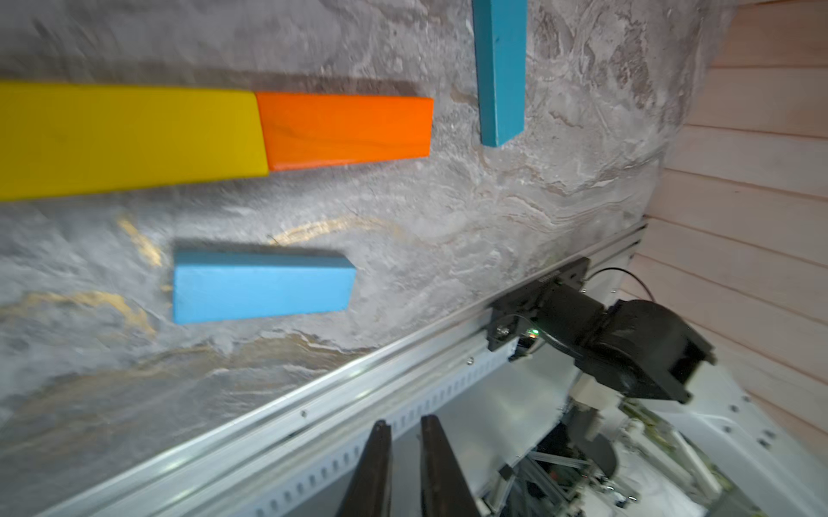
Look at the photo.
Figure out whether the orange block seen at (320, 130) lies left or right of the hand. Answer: left
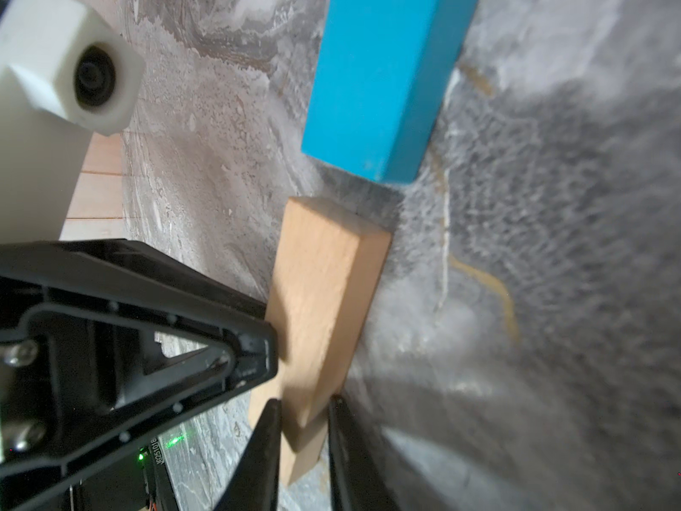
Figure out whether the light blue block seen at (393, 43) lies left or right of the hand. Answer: right
